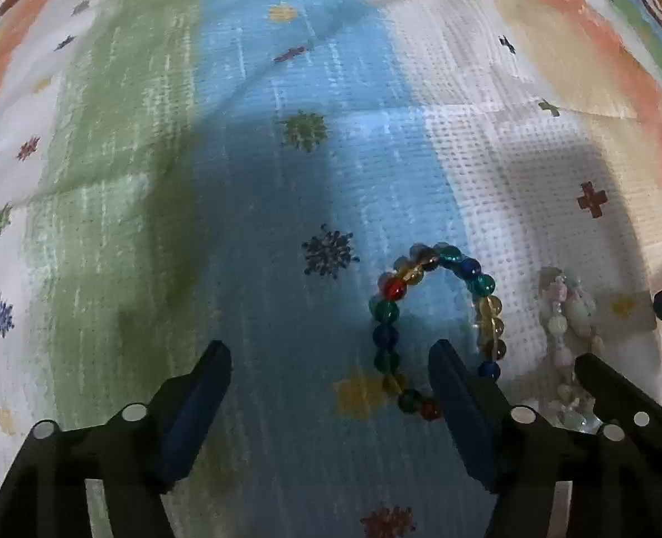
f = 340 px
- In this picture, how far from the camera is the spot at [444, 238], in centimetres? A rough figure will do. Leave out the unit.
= 14
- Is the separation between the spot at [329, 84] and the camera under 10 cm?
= No
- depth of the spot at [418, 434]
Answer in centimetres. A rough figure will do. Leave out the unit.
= 12
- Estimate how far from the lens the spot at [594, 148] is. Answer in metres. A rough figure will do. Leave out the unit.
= 0.15
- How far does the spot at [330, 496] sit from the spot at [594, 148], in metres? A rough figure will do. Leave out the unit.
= 0.23
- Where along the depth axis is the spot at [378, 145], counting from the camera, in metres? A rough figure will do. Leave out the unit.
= 0.15
